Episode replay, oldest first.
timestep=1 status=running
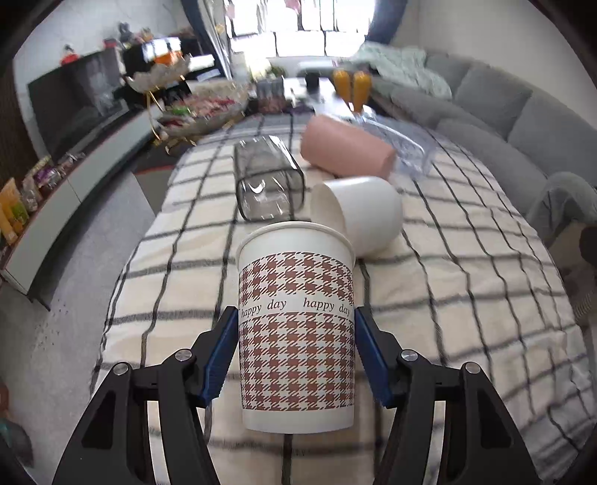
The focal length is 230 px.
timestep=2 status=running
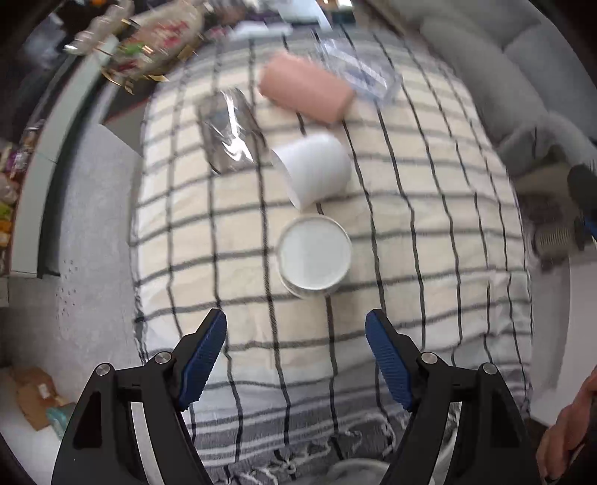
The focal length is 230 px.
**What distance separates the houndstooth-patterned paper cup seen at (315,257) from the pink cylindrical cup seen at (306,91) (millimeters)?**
200

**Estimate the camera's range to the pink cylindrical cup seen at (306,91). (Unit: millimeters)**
216

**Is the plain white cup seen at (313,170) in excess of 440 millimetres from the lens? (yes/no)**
No.

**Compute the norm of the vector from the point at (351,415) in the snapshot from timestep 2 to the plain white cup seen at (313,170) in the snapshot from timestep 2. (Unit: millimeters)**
275

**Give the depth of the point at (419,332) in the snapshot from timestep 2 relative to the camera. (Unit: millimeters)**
231

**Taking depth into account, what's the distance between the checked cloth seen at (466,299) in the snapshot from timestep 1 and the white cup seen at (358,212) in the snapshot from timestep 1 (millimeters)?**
136

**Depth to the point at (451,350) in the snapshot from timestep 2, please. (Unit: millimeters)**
228

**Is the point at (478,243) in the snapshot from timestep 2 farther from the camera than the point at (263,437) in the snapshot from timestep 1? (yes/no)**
Yes.

